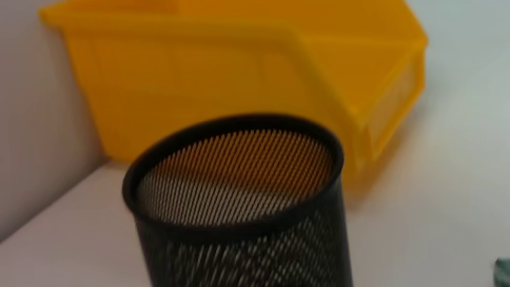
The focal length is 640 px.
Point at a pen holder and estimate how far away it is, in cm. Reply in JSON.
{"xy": [235, 203], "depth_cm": 29.5}
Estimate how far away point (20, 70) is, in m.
0.41
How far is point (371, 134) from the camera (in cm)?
37.5
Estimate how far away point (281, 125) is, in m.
0.28
